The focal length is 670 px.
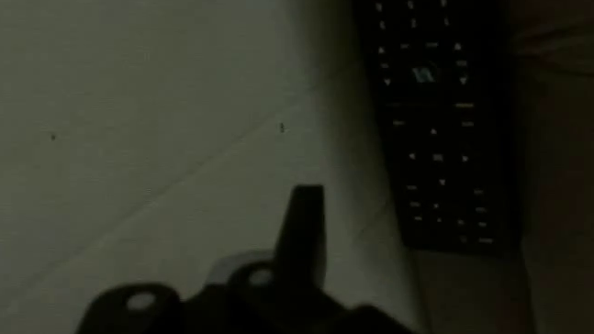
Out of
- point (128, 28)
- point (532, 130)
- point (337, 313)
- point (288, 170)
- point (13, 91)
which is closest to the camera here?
point (337, 313)

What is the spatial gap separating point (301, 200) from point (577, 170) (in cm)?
15.3

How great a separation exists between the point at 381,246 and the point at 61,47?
0.204 meters

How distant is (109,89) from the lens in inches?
8.82

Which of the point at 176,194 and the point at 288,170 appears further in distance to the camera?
the point at 288,170

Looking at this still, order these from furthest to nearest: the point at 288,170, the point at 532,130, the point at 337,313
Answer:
1. the point at 288,170
2. the point at 532,130
3. the point at 337,313

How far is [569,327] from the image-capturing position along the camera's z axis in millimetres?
298

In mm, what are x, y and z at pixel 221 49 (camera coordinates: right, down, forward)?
(-28, -46, 262)

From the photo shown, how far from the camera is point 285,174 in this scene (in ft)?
0.973

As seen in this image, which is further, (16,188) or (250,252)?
(250,252)

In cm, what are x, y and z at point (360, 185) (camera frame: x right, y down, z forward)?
(3.2, 0.9, 34.2)

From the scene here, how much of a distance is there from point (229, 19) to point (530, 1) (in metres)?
0.115

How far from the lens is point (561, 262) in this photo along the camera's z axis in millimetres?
282

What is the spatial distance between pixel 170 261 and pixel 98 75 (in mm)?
71

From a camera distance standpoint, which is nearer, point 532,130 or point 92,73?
point 92,73

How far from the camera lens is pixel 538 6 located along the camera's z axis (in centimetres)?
23.4

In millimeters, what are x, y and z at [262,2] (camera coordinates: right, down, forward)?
(-14, -68, 278)

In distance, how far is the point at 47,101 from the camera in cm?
20.7

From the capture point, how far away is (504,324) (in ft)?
1.121

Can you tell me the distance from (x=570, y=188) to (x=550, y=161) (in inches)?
0.55

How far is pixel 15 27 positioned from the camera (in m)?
0.198

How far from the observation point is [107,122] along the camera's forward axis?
22.4 centimetres

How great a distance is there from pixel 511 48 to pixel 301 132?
3.99 inches
